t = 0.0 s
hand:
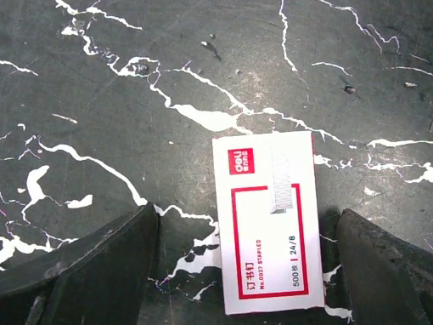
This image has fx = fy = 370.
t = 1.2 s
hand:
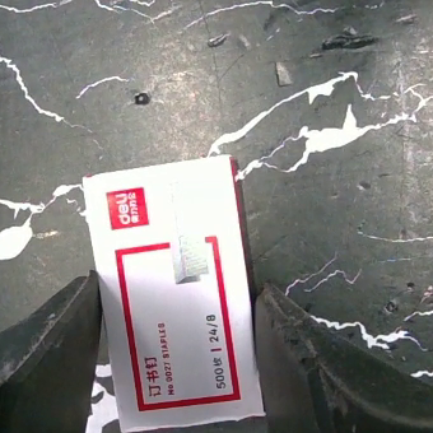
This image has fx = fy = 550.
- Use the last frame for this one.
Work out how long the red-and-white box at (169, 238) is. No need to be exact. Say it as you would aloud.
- Seven centimetres.
